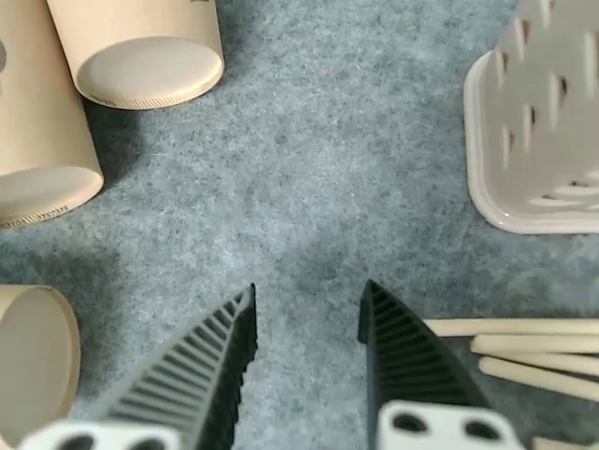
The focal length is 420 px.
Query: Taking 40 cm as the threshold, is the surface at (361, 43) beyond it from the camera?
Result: no
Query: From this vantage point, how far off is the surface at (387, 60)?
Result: 15.8 cm
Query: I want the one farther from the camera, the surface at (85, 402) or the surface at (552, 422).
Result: the surface at (85, 402)
